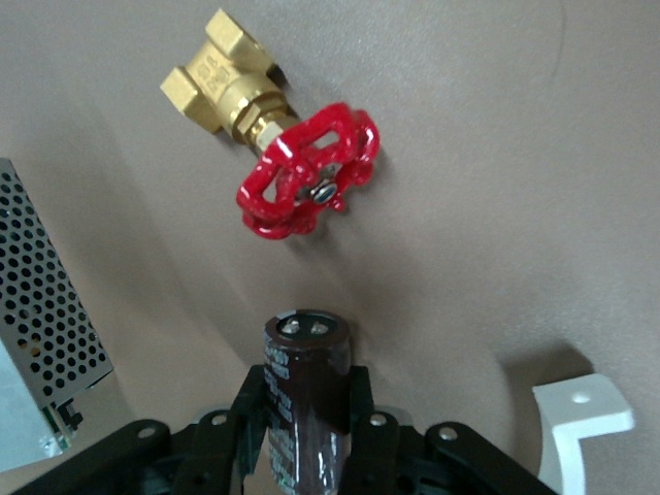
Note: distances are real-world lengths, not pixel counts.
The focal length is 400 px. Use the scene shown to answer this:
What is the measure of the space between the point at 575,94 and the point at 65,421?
22.9 cm

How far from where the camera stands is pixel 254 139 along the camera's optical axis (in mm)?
132

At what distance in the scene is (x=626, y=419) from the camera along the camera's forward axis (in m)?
0.13

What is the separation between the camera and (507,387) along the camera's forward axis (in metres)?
0.16

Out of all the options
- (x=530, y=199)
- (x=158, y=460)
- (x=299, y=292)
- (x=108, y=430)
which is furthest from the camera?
(x=108, y=430)

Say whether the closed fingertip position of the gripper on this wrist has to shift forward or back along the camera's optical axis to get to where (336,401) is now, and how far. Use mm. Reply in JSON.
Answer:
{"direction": "back", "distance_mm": 24}

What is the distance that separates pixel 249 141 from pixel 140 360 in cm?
12.0

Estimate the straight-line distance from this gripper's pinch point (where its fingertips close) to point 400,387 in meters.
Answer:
0.04

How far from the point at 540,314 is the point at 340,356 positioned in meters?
0.08

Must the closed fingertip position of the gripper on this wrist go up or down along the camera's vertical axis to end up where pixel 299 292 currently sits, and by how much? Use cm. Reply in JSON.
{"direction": "up", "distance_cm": 4.6}

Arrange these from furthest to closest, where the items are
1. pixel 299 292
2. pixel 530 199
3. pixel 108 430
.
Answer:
pixel 108 430, pixel 299 292, pixel 530 199

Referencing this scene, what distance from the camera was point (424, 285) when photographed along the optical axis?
0.16 metres

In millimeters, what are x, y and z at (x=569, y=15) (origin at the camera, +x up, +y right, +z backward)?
(77, 77, -130)

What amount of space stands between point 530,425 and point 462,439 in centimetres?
7.3

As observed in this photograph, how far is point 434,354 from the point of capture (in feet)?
0.53

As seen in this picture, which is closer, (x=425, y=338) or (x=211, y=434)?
(x=211, y=434)

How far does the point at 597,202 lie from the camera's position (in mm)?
140

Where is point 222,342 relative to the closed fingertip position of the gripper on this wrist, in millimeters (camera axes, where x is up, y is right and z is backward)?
(22, -39, -13)

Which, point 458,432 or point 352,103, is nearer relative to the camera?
point 458,432

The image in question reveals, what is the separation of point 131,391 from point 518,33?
0.22 metres

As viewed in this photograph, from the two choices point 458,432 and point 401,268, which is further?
point 401,268

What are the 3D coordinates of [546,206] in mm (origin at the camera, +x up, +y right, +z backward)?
(16, 76, -143)

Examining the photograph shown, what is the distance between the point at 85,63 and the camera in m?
0.16

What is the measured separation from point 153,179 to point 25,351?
84 mm

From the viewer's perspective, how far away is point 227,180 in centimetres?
16.1

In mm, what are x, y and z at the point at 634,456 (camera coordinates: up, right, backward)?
(-80, 118, -156)

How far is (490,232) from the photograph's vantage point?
5.82 inches
